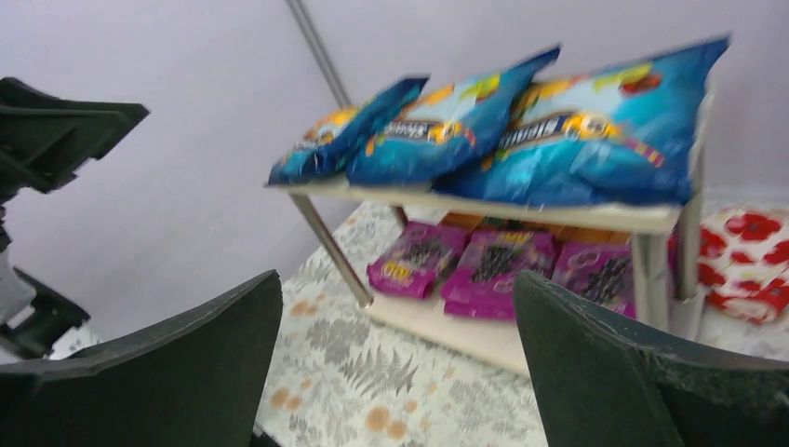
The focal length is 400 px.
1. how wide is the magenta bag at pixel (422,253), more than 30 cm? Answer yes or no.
No
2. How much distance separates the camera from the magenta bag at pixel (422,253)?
67.3 cm
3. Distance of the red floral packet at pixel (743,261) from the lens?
55.8 cm
